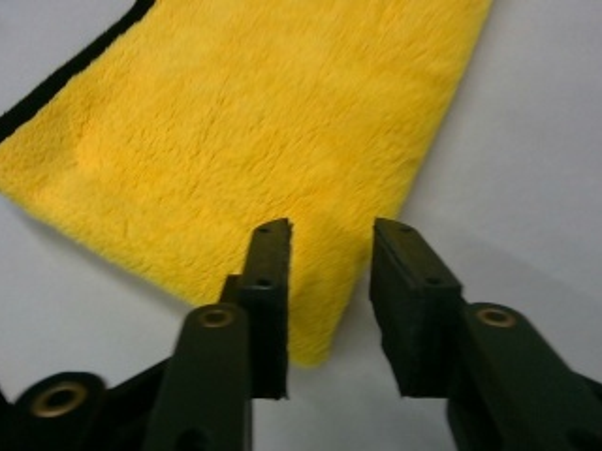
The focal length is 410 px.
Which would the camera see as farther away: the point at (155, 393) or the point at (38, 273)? The point at (38, 273).
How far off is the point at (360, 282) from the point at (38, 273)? 12.3 cm.
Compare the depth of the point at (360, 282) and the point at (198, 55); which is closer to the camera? The point at (360, 282).
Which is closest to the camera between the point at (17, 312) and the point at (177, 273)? The point at (177, 273).
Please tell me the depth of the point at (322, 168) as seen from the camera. 13.5 cm.
